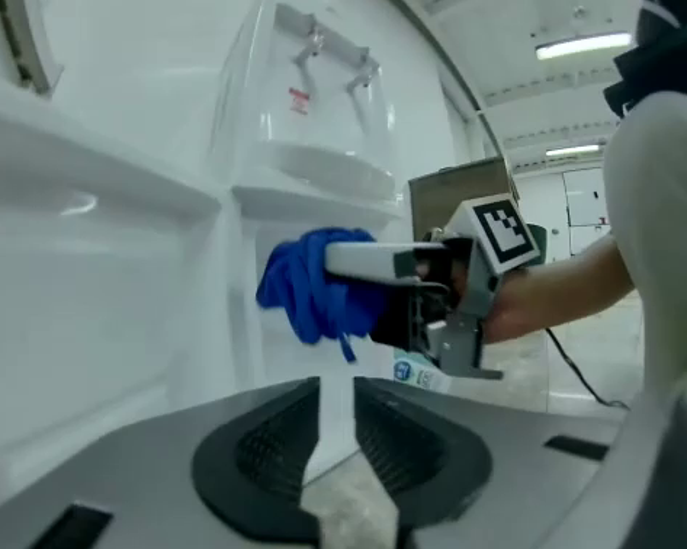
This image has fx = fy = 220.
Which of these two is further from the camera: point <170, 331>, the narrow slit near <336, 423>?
It would be the narrow slit near <336, 423>.
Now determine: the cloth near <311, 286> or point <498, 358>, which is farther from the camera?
Point <498, 358>.
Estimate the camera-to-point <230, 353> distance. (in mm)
About 193 millimeters.
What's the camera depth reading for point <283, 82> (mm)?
Roughly 253 millimeters.
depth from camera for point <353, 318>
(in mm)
Depth: 181 millimeters.
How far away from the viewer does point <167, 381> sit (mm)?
Maybe 148 millimeters.
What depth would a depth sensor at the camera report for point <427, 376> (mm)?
The depth is 461 millimeters.
